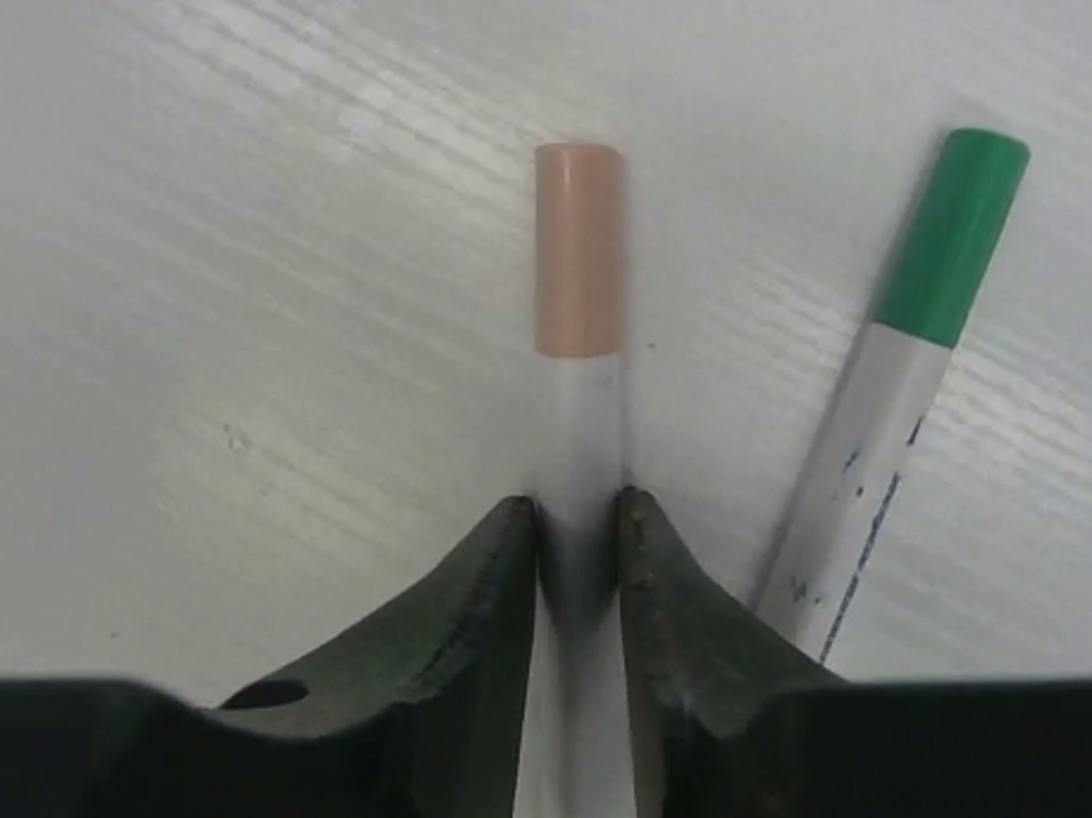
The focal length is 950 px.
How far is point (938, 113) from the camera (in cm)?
13.7
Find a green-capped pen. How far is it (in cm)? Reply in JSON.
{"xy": [907, 377], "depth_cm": 13.6}
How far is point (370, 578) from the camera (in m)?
0.15
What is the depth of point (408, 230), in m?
0.14
